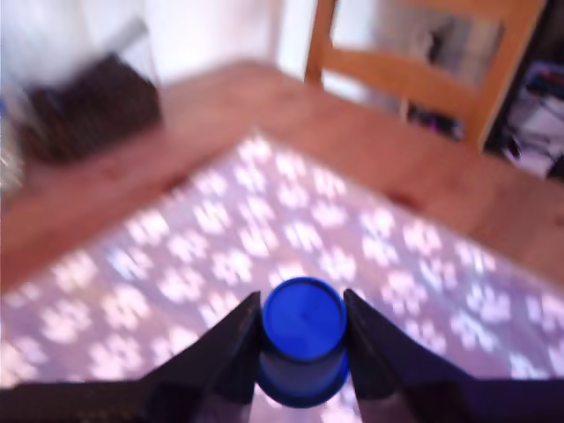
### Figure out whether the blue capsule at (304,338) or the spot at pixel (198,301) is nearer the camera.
The blue capsule at (304,338).

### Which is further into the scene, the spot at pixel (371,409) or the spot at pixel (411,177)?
The spot at pixel (411,177).

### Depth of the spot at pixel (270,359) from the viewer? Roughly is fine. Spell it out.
Five inches.

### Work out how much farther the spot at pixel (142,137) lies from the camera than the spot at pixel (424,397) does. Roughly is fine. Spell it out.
Sixteen inches.

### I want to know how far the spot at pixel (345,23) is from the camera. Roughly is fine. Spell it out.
Thirty-three inches.

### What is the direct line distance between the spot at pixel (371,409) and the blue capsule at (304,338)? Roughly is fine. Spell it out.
One inch.

